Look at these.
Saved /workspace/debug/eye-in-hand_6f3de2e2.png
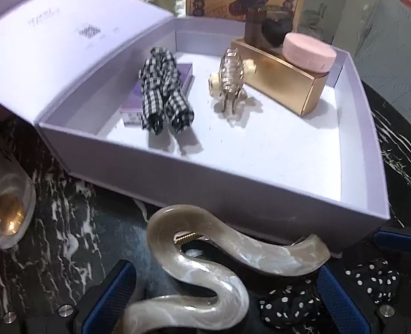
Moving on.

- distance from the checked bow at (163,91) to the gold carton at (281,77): 0.109 m
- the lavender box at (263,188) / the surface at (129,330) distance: 0.092 m
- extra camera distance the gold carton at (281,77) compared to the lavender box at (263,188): 0.097 m
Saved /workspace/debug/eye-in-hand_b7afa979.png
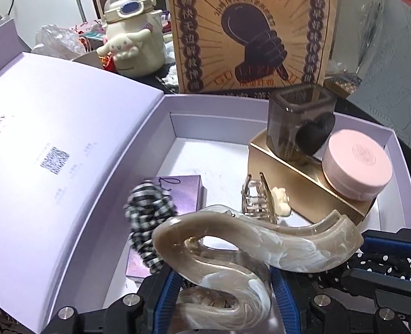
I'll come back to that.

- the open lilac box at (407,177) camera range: 0.121 m
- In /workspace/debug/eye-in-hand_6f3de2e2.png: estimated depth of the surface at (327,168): 0.168 m
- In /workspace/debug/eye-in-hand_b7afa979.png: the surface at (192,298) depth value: 0.103 m
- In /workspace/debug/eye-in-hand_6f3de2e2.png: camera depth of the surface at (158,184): 0.129 m
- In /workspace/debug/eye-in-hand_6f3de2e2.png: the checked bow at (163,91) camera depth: 0.171 m
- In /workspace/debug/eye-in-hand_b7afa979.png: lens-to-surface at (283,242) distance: 0.084 m
